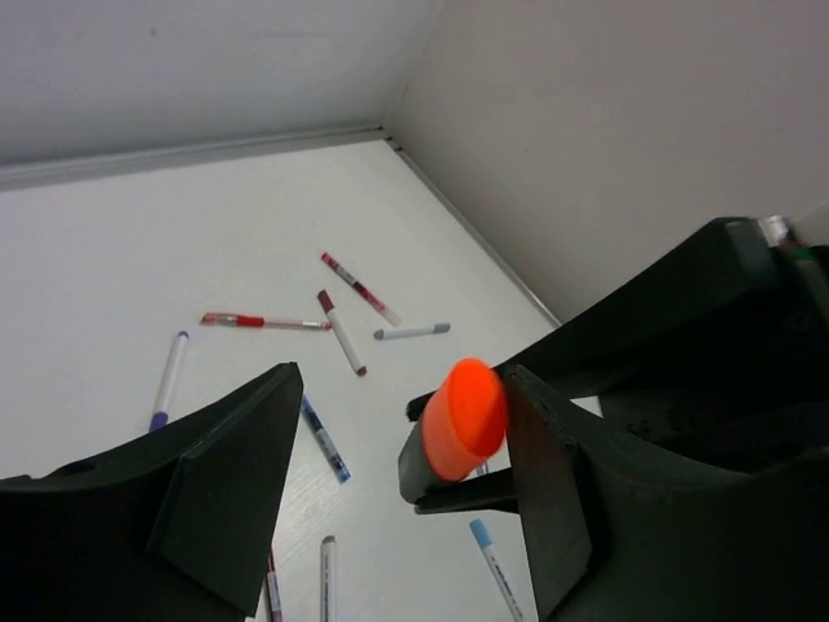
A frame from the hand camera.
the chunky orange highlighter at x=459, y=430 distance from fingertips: 2.8 cm.
